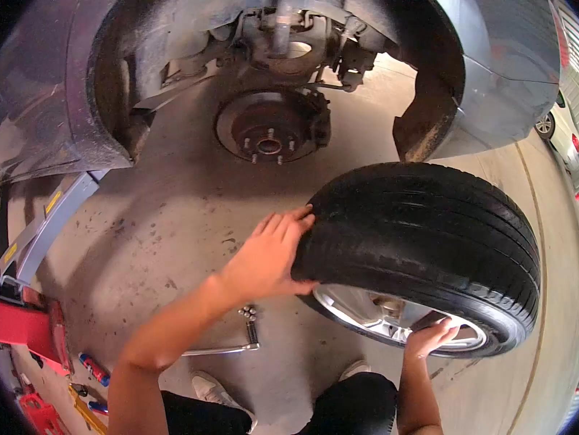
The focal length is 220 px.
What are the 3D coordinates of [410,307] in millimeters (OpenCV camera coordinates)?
(205, 156, 319)

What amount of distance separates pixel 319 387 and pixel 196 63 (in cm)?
112.5

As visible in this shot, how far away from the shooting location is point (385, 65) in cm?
153.6

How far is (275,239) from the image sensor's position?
33.9 centimetres

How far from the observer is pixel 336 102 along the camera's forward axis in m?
1.18

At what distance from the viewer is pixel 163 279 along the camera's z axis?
702mm

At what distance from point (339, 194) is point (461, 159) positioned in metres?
1.33

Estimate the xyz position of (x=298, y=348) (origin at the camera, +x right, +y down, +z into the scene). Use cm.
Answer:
(2.5, 44.1, 66.2)

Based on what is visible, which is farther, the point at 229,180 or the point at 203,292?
the point at 229,180

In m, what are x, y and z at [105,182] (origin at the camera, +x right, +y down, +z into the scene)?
(-0.913, -0.166, 0.810)

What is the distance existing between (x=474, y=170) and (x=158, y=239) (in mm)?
1887

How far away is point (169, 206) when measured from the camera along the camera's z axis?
81.1 centimetres

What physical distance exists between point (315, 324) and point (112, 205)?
3.229ft

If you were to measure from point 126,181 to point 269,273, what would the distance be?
91.4cm

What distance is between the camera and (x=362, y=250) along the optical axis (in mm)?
252

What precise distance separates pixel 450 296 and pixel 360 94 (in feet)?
4.66

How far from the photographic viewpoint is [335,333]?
2.288 feet

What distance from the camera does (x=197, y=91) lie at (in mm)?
970

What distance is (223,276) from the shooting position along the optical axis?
310 mm
